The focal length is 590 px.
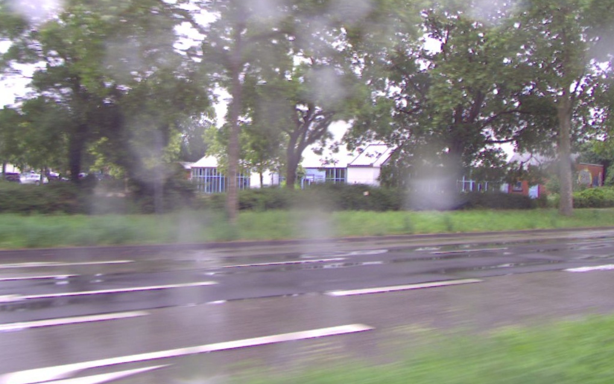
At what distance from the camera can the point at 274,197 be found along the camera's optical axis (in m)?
29.2

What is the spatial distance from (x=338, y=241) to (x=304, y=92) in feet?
47.5

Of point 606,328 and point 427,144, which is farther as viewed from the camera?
point 427,144

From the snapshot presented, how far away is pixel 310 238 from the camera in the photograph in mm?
17679

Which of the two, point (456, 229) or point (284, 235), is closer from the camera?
point (284, 235)

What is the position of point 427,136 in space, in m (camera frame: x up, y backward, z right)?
(3.25, -37.66, 7.31)

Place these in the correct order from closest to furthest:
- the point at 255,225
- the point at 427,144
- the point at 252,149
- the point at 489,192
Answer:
the point at 255,225 < the point at 427,144 < the point at 489,192 < the point at 252,149

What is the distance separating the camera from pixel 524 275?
10.9 meters

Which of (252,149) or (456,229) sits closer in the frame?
(456,229)

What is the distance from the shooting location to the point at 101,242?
14.1m

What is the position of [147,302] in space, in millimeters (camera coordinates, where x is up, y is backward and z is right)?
(-1416, -7764, -2143)

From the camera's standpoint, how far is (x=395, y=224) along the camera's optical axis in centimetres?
2067

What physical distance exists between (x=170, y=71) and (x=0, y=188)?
8.15 meters

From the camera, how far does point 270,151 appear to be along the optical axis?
42477mm

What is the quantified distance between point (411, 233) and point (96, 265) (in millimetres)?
10623

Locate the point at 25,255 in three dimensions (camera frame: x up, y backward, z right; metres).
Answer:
(-1.37, -12.73, -6.33)

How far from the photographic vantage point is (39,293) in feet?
26.4

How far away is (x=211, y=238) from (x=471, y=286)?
8.20 m

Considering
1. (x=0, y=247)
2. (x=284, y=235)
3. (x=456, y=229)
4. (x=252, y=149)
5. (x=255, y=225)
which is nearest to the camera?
(x=0, y=247)

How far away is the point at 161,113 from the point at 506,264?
1488 centimetres

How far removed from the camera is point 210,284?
9005 millimetres

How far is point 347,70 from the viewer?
21.2m

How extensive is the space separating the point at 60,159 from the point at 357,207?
1611 cm
